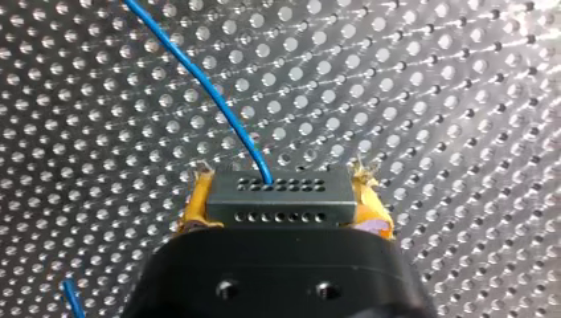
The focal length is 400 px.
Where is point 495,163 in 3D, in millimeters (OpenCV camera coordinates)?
(149, 0, 274)

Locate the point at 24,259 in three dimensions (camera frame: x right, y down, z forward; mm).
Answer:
(-230, 86, 358)

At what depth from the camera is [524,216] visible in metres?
0.280

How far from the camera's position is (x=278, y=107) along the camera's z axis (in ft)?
0.938

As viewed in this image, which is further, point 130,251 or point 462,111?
point 130,251

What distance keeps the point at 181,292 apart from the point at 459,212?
26.0cm

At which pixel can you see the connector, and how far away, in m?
[281,198], 0.115 m

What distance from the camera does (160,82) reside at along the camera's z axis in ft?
0.963

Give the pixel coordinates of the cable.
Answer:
(211,93)

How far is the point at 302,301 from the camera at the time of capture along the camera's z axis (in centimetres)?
7.1

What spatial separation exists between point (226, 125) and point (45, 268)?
0.217 m

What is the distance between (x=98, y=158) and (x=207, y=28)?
0.137m

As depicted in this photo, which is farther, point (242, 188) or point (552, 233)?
point (552, 233)

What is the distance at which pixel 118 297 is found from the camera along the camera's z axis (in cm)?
35.0

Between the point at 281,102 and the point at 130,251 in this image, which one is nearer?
the point at 281,102

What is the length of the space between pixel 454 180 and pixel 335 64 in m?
0.117

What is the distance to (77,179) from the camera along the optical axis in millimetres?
325

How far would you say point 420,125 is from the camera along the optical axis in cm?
27.4

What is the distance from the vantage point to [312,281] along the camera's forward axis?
75mm
